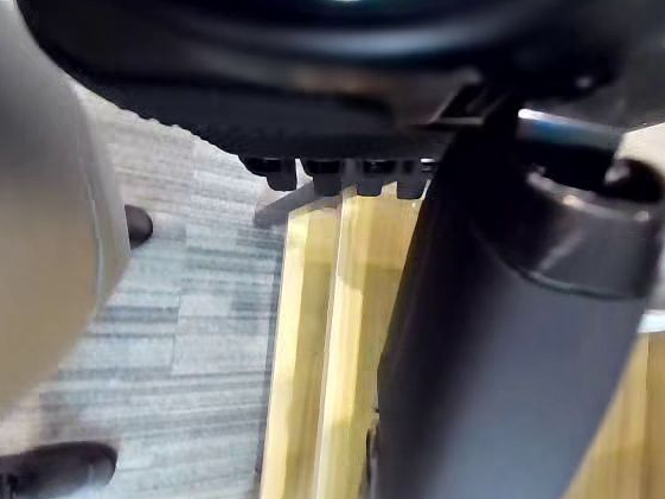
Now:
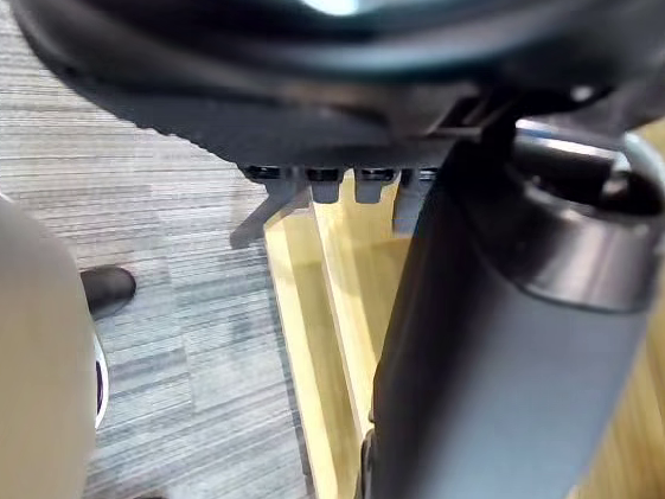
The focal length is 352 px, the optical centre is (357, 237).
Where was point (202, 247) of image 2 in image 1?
[225, 215]
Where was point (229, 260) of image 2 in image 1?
[247, 236]
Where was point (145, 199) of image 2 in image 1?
[185, 154]
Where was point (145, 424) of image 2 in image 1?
[118, 372]
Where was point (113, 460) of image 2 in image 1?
[78, 397]
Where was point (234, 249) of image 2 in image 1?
[255, 227]
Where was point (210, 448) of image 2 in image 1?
[173, 414]
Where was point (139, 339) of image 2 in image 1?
[138, 287]
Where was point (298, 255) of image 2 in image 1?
[313, 253]
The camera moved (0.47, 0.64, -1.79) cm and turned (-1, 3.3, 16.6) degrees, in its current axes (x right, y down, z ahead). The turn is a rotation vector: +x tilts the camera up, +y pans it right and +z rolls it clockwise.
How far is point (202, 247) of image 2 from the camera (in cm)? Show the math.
Same point in image 1: (225, 215)
Lens distortion: small
With the camera's turn undone = (225, 215) rotated by (1, -3.3, -16.6) degrees = (200, 251)
Shift in y = 251 - 247 = 4 px, too small to triangulate
Estimated depth ≈ 54.3 cm
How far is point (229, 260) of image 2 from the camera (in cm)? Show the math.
Same point in image 1: (247, 236)
Lens distortion: small
With the camera's turn undone = (247, 236) rotated by (1, -3.3, -16.6) degrees = (228, 265)
Shift in y = 265 - 260 = 5 px, too small to triangulate
Estimated depth ≈ 55.9 cm
